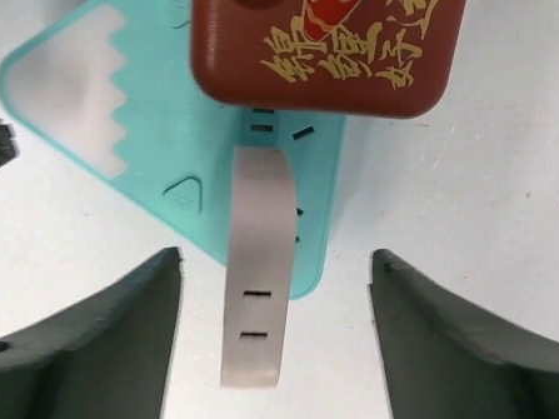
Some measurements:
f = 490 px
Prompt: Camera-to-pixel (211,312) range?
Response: 24.1 cm

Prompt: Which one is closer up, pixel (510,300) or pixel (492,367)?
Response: pixel (492,367)

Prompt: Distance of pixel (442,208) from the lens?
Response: 20.4 cm

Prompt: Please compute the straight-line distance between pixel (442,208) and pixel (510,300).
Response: 5.5 cm

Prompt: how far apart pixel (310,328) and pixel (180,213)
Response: 9.7 cm

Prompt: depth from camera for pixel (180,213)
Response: 17.5 cm

